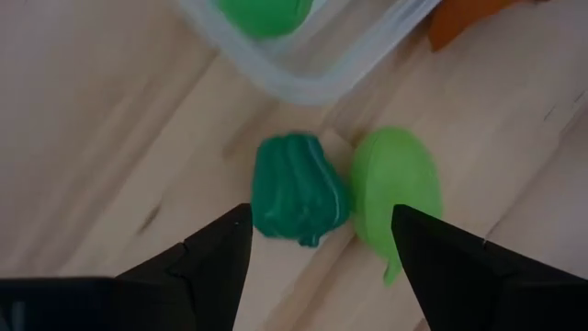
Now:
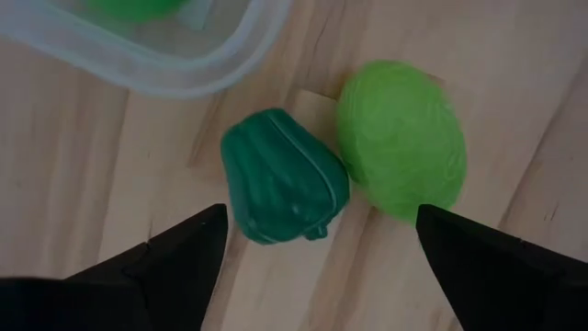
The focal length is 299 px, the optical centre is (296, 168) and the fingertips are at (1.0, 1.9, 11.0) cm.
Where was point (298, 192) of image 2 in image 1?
[313, 201]
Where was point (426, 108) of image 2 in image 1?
[423, 170]
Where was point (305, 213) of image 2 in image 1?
[313, 219]
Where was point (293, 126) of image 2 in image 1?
[323, 151]
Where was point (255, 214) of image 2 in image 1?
[275, 208]
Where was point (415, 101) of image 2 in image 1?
[416, 163]
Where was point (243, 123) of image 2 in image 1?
[286, 137]
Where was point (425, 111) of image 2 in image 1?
[422, 173]
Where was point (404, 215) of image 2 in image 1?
[380, 249]
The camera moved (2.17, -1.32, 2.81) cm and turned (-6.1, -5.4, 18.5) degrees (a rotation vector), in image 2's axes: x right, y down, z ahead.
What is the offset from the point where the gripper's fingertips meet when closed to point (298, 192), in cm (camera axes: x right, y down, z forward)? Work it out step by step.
Match in image 1: (313, 201)
Lens distortion: small
Corrected for the turn = (313, 201) rotated by (6.1, 5.4, -18.5) degrees = (345, 158)
Parallax in x = 345 − 298 = 47 px
Pixels from centre = 345 − 296 = 49 px
Depth = (focal length × move right − pixels from centre × move ahead) / parallax = (299 × 2.17 − 49 × 2.81) / 47 = (648.83 − 137.69) / 47 = 511.14 / 47 = 10.9 cm
Right of the camera = (x − centre x) × depth / focal length = (298 − 296) × 10.9 / 299 = 0.1 cm
Down from the camera = (y − centre y) × depth / focal length = (192 − 168) × 10.9 / 299 = 0.9 cm
Offset = (right, down, depth) − fingertips = (0.1, 0.9, 10.9) − (1.0, 1.9, 11.0) = (-0.9, -1.0, -0.1) cm
Would closing now pinch that exact spot? maybe
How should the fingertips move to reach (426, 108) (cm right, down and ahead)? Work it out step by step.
Match in image 1: (423, 170)
Lens distortion: small
Corrected for the turn = (423, 170) rotated by (6.1, 5.4, -18.5) degrees = (448, 90)
Parallax in x = 448 − 426 = 22 px
Pixels from centre = 448 − 296 = 152 px
Depth = (focal length × move right − pixels from centre × move ahead) / parallax = (299 × 2.17 − 152 × 2.81) / 22 = (648.83 − 427.12) / 22 = 221.71 / 22 = 10.1 cm
Right of the camera = (x − centre x) × depth / focal length = (426 − 296) × 10.1 / 299 = 4.4 cm
Down from the camera = (y − centre y) × depth / focal length = (108 − 168) × 10.1 / 299 = -2.0 cm
Offset = (right, down, depth) − fingertips = (4.4, -2.0, 10.1) − (1.0, 1.9, 11.0) = (3.4, -3.9, -0.9) cm
Would closing now pinch that exact spot? no
